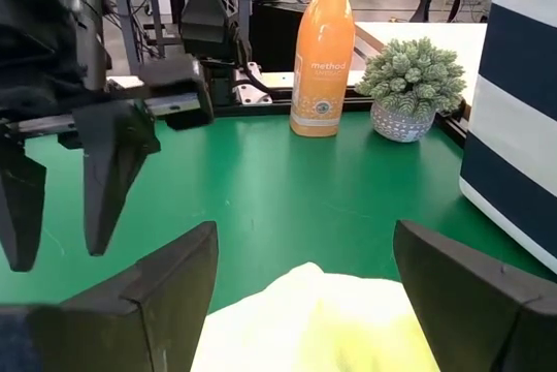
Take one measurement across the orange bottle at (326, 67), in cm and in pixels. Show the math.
Actual span ≈ 7.4 cm
Edge pixels: (295, 65), (349, 70)
Span in the image = √((349 − 295)² + (70 − 65)²) = 54 px
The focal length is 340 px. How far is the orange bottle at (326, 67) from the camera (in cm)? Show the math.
Depth = focal length × actual span ÷ span in the image = 340 × 7.4 ÷ 54 = 46.6 cm
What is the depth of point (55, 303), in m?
0.288
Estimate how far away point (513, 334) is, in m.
0.061
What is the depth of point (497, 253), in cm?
35.4
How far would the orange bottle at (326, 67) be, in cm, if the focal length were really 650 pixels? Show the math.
Depth = focal length × actual span ÷ span in the image = 650 × 7.4 ÷ 54 = 89.1 cm
